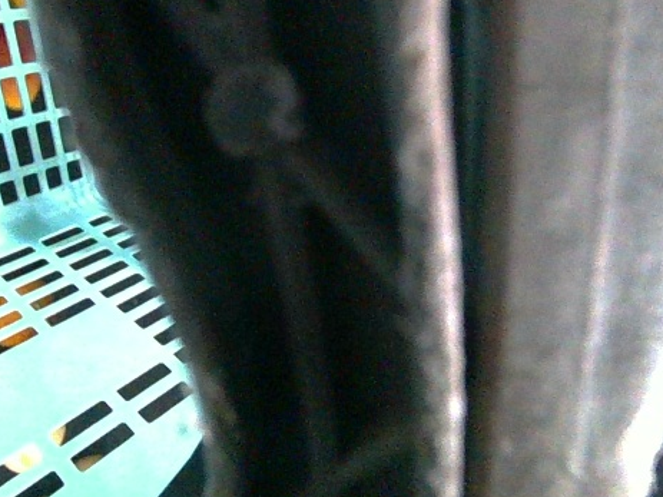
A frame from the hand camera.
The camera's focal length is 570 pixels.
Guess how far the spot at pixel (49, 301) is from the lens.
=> ~25.0 cm.
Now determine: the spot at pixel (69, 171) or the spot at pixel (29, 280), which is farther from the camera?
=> The spot at pixel (69, 171).
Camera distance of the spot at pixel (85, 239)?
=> ~29.7 cm.
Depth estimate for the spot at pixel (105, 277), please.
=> ~26.5 cm.
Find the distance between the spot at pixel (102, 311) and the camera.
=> ~24.6 cm.
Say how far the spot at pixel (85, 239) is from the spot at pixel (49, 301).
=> ~5.5 cm.
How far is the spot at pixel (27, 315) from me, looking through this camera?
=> ~24.0 cm.
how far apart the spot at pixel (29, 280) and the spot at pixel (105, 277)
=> ~3.7 cm.
